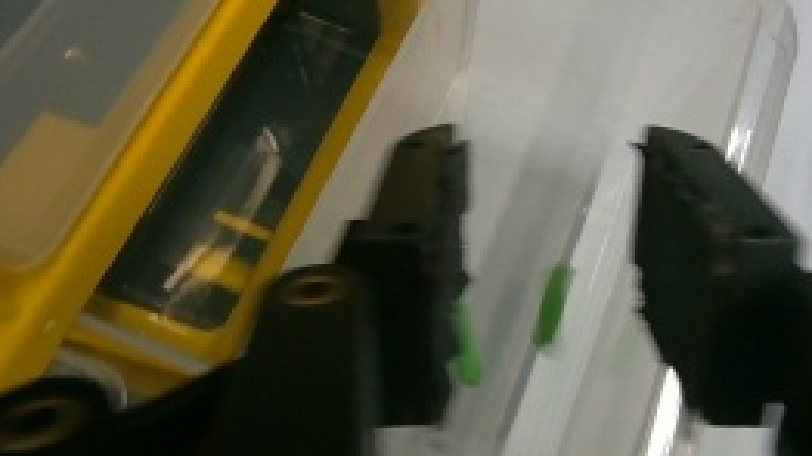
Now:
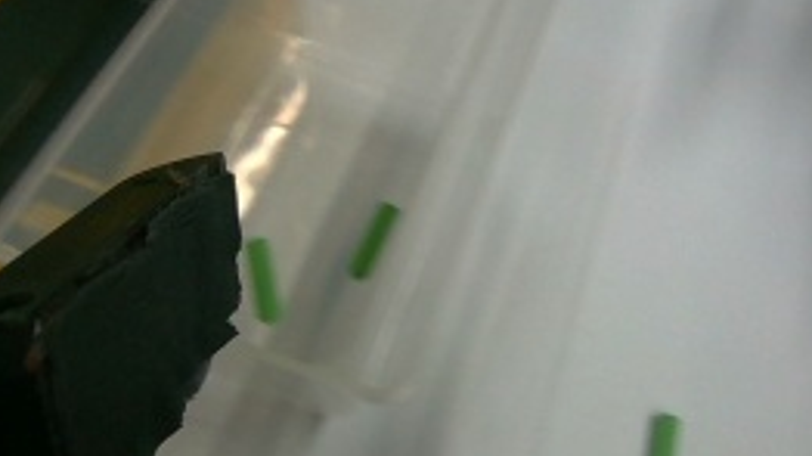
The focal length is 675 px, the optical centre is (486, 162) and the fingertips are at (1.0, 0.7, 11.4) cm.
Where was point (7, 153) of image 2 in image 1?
[179, 198]
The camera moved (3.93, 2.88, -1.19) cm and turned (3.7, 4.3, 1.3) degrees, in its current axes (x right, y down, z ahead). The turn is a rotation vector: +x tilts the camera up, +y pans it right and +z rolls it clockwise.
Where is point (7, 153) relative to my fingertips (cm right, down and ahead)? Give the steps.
Match in image 1: (179, 198)
Lens distortion: small
Corrected for the turn = (179, 198) rotated by (-3.7, -4.3, -1.3) degrees = (115, 252)
Parallax in x = 115 − 7 = 108 px
Pixels from centre = 115 − 486 = -371 px
Depth = (focal length × move right − pixels from centre × move ahead) / parallax = (675 × 3.93 − (-371) × (-1.19)) / 108 = (2652.75 − 441.49) / 108 = 2211.26 / 108 = 20.5 cm
Right of the camera ≈ -14.7 cm
Down from the camera ≈ -0.3 cm
Offset = (right, down, depth) − fingertips = (-14.7, -0.3, 20.5) − (1.0, 0.7, 11.4) = (-15.7, -1.0, 9.1) cm
If I closed now, would that point be between the fingertips? no
